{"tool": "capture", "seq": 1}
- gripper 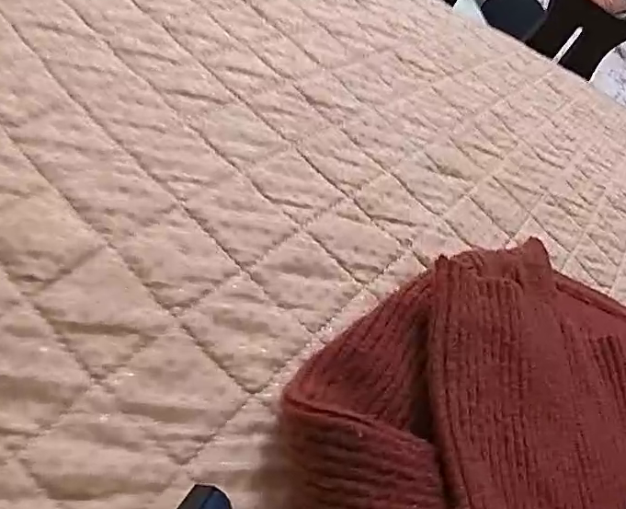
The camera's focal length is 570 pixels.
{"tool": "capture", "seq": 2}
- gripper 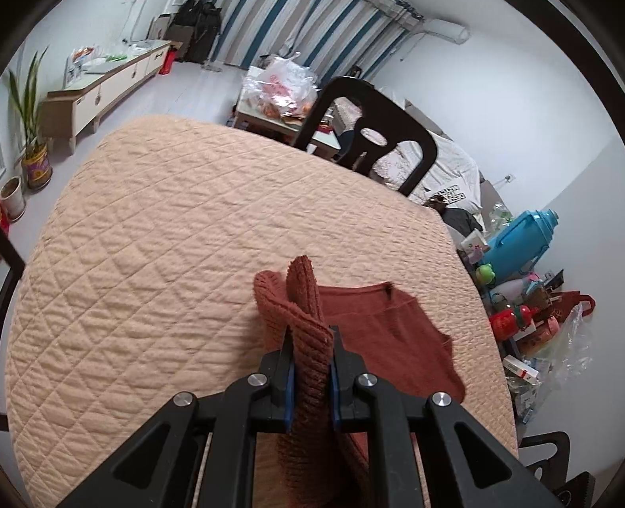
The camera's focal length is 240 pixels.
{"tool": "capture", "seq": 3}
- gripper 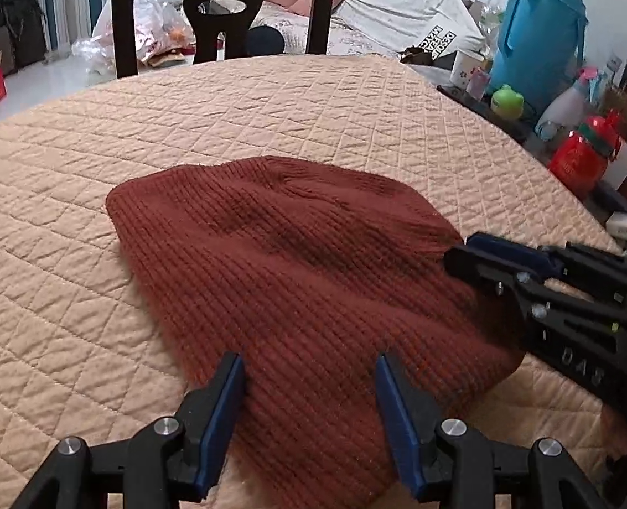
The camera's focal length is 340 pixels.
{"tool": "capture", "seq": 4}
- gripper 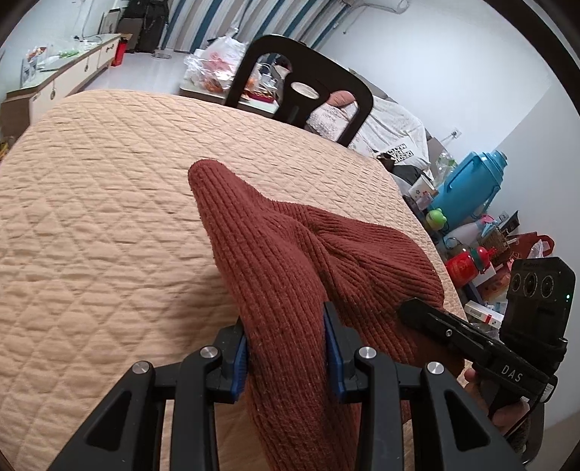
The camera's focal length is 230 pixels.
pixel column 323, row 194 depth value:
37 cm
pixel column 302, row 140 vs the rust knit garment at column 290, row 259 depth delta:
34 cm
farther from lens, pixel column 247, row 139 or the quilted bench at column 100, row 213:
pixel column 247, row 139
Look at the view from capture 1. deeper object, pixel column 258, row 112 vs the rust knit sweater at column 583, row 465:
pixel column 258, row 112
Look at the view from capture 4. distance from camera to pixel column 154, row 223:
19 cm
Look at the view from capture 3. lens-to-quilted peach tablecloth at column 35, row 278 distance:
17 cm
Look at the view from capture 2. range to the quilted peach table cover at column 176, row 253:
21 cm
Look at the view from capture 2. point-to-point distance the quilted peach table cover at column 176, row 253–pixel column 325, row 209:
23 cm
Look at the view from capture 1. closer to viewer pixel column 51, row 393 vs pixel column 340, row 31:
pixel column 51, row 393
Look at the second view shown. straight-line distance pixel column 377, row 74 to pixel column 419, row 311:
429 cm
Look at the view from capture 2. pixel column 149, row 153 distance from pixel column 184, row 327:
24 cm
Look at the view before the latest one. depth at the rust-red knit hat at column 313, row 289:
15 cm
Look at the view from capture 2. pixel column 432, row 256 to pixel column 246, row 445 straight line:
54 cm
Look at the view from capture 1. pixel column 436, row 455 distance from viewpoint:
13 cm
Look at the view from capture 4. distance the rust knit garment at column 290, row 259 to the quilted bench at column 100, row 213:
18 cm
